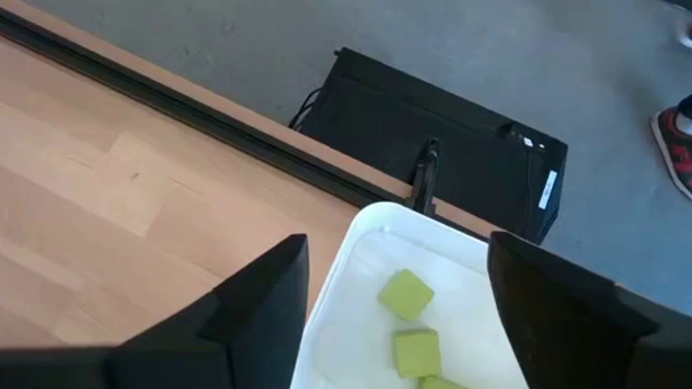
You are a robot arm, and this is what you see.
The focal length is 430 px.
range to the light green cube at [406, 295] from gripper tips = 0.227 meters
